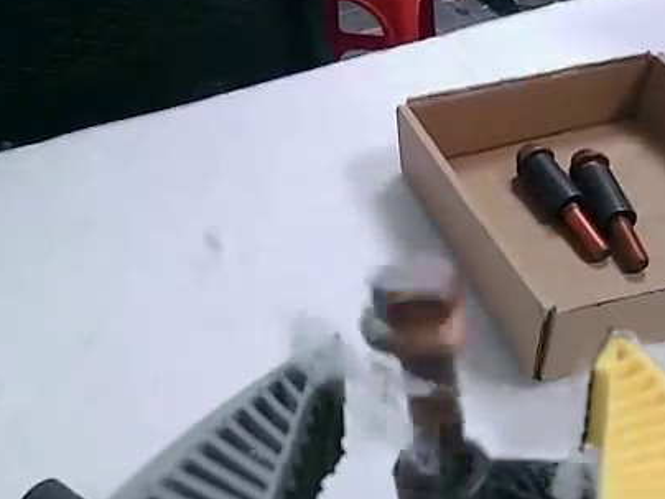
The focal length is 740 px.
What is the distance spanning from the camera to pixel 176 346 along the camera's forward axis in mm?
321

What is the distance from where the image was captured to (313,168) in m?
0.409

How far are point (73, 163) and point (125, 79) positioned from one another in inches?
14.04

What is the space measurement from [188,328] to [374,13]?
1433mm

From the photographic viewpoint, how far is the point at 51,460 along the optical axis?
284 mm

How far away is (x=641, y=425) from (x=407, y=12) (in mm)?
1653

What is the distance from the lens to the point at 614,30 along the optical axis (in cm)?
49.9

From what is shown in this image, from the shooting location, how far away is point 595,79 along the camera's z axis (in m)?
0.391

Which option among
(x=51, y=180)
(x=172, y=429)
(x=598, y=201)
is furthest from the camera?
(x=51, y=180)

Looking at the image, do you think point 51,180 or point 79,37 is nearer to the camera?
point 51,180

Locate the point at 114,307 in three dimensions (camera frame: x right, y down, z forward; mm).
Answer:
(-97, 25, 343)

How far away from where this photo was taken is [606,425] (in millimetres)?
105

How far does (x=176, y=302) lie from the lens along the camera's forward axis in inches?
13.41

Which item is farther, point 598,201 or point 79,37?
point 79,37

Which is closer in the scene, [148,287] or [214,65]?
[148,287]

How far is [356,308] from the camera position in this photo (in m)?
0.327

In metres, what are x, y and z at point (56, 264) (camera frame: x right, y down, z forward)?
(-0.131, 0.007, 0.368)

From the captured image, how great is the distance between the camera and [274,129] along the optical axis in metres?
0.441

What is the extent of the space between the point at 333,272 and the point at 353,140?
110mm

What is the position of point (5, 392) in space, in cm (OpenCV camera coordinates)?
(-13.0, 5.7, 31.2)

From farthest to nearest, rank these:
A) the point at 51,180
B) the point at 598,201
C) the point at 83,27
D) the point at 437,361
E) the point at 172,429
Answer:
the point at 83,27 → the point at 51,180 → the point at 598,201 → the point at 172,429 → the point at 437,361

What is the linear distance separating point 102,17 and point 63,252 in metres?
0.422

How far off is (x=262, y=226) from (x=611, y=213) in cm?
17.0
